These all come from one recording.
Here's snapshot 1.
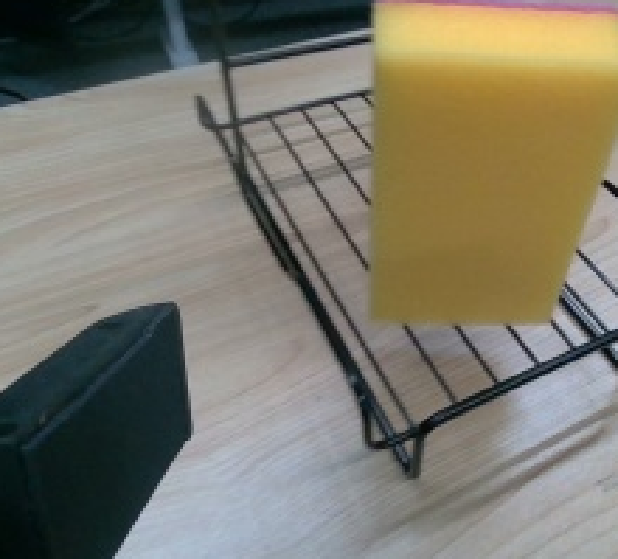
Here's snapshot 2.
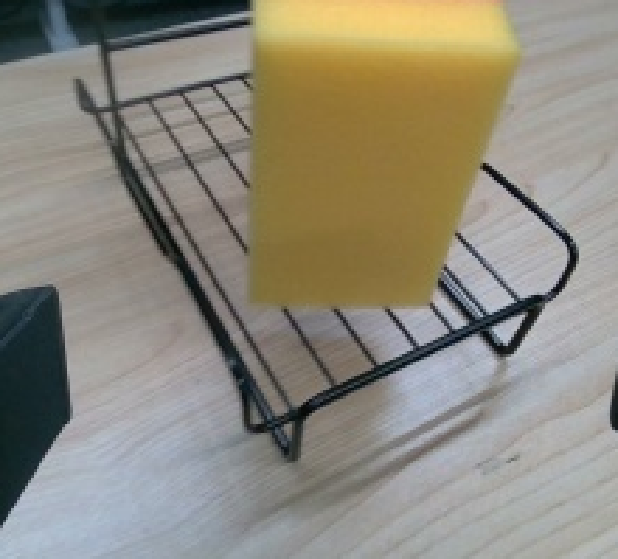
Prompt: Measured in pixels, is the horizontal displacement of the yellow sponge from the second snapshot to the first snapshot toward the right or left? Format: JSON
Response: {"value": "right"}

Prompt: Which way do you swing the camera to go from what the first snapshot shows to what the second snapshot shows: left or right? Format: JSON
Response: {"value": "right"}

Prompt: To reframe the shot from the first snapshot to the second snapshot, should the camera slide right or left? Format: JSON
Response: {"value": "right"}

